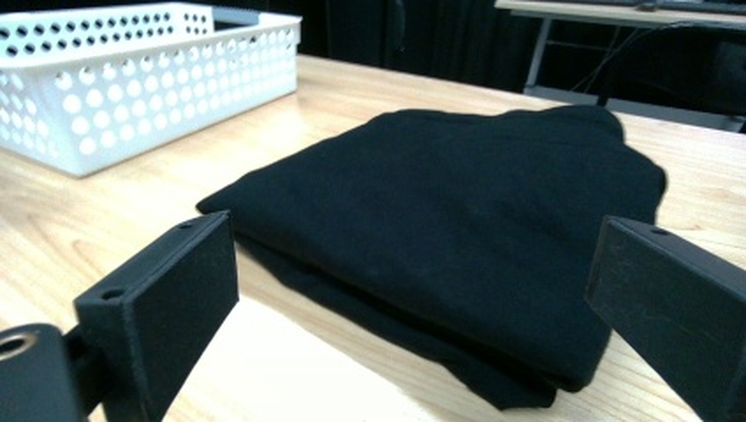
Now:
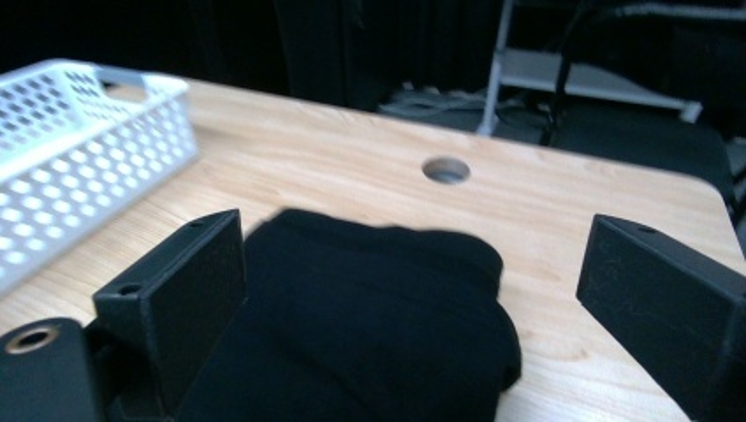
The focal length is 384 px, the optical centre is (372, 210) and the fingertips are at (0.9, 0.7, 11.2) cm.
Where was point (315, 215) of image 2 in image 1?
[429, 112]
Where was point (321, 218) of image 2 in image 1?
[436, 113]
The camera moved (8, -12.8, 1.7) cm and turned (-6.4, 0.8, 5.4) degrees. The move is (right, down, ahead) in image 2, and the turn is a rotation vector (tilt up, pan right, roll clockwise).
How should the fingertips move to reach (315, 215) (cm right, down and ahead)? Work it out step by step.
Match in image 1: (429, 112)
Lens distortion: small
With the camera's turn undone = (429, 112) rotated by (6.4, -0.8, -5.4) degrees = (414, 60)
Parallax in y = 60 - 215 = -155 px
Pixels from centre = 60 - 210 = -150 px
Depth = (focal length * move down - pixels from centre * move ahead) / parallax = (384 * (-12.8) - (-150) * 1.7) / (-155) = (-4915.2 - (-255)) / (-155) = -4660.2 / (-155) = 30.1 cm
Right of the camera = (x - centre x) * depth / focal length = (315 - 372) * 30.1 / 384 = -4.5 cm
Down from the camera = (y - centre y) * depth / focal length = (215 - 210) * 30.1 / 384 = 0.4 cm
From the fingertips = (right, down, depth) - fingertips = (-4.5, 0.4, 30.1) - (0.9, 0.7, 11.2) = (-5.4, -0.3, 18.9) cm
Is that point where the fingertips would close? no
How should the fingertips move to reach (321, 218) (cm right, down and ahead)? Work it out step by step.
Match in image 1: (436, 113)
Lens distortion: small
With the camera's turn undone = (436, 113) rotated by (6.4, -0.8, -5.4) degrees = (421, 61)
Parallax in y = 61 - 218 = -157 px
Pixels from centre = 61 - 210 = -149 px
Depth = (focal length * move down - pixels from centre * move ahead) / parallax = (384 * (-12.8) - (-149) * 1.7) / (-157) = (-4915.2 - (-253.3)) / (-157) = -4661.9 / (-157) = 29.7 cm
Right of the camera = (x - centre x) * depth / focal length = (321 - 372) * 29.7 / 384 = -3.9 cm
Down from the camera = (y - centre y) * depth / focal length = (218 - 210) * 29.7 / 384 = 0.6 cm
From the fingertips = (right, down, depth) - fingertips = (-3.9, 0.6, 29.7) - (0.9, 0.7, 11.2) = (-4.8, -0.1, 18.5) cm
Is that point where the fingertips would close? no
